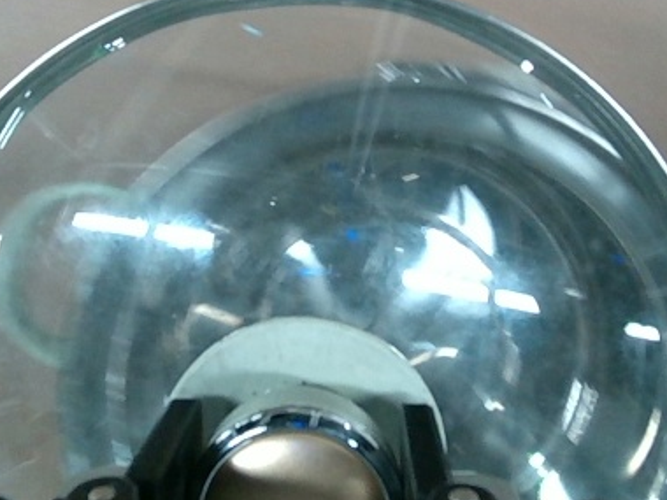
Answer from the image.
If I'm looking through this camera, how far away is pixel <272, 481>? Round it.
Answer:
14 centimetres
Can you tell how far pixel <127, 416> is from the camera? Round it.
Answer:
21 centimetres
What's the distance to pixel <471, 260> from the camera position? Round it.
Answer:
20 centimetres
